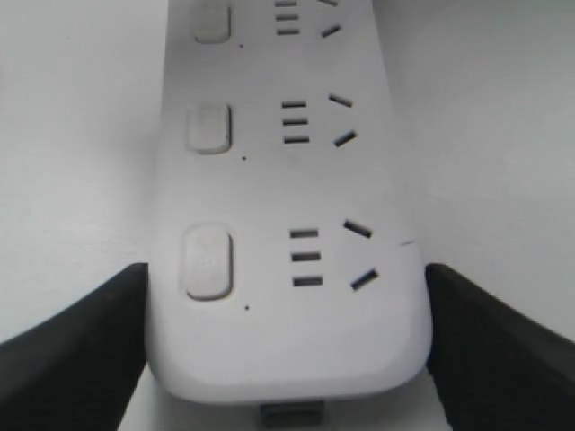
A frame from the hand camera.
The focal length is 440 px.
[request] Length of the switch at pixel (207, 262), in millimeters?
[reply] Around 18 mm long.
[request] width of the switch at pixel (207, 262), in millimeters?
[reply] 12 mm, roughly.
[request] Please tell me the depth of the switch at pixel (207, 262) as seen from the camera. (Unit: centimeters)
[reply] About 10.7 cm.
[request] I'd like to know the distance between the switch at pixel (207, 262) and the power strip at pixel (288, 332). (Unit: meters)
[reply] My estimate is 0.026 m.
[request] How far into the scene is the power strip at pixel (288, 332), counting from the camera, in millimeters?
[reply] 100 mm.
